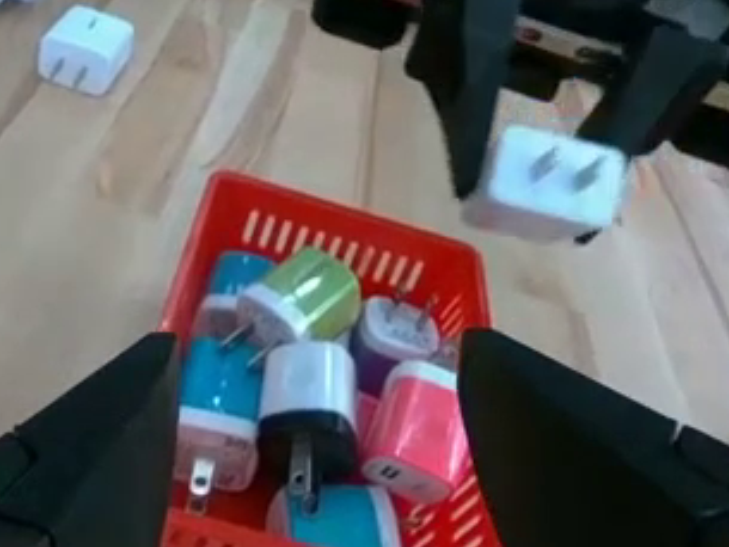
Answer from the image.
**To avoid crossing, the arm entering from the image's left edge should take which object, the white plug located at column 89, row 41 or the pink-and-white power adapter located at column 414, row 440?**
the white plug

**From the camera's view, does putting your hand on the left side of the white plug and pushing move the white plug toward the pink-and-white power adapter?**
yes

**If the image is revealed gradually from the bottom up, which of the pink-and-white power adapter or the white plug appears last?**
the white plug

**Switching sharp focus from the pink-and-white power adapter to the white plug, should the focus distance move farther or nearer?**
farther

